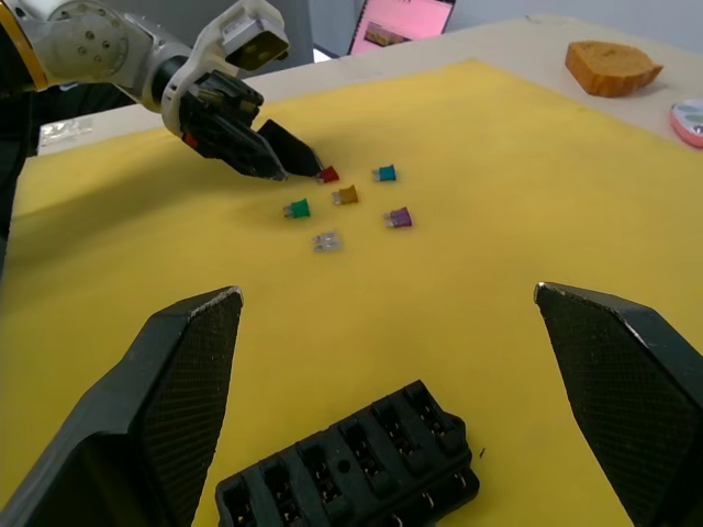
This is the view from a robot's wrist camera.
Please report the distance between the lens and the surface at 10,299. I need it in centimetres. Estimated at 27.2 centimetres.
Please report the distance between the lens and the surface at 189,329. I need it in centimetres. Estimated at 7.2 centimetres.
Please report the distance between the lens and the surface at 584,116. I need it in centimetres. Estimated at 43.1 centimetres.
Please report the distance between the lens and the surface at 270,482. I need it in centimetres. Estimated at 16.4 centimetres.
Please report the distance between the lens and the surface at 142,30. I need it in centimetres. Estimated at 33.8 centimetres.
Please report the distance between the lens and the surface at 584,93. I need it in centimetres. Estimated at 51.6 centimetres.
